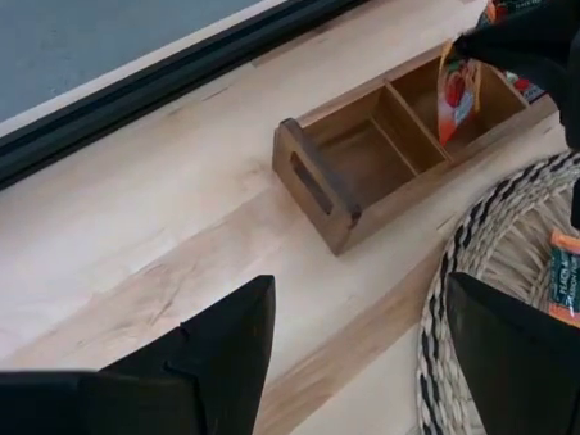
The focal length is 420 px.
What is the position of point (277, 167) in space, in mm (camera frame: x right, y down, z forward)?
(-8, -33, 280)

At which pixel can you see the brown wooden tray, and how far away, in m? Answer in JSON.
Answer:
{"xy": [336, 180], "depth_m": 0.221}

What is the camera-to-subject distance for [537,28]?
19.2 cm

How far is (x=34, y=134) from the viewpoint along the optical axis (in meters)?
0.270

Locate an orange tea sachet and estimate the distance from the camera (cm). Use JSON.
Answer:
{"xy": [458, 96], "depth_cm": 25.3}

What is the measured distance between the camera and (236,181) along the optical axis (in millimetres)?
286

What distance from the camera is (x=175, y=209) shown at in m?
0.276

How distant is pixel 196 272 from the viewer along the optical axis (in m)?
0.262

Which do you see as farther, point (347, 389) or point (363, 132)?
point (363, 132)

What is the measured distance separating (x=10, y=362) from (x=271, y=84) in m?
0.239

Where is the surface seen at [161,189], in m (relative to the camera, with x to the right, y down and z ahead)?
(-0.084, -0.018, 0.280)

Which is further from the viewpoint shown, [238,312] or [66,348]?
[66,348]

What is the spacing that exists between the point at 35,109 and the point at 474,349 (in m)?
0.299

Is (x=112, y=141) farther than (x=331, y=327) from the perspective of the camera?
Yes

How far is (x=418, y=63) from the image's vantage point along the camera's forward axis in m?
0.270

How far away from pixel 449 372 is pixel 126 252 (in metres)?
0.211

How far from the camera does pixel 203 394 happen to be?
0.063 m

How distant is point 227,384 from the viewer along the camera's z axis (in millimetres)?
73

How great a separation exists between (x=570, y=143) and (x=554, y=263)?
15.7cm
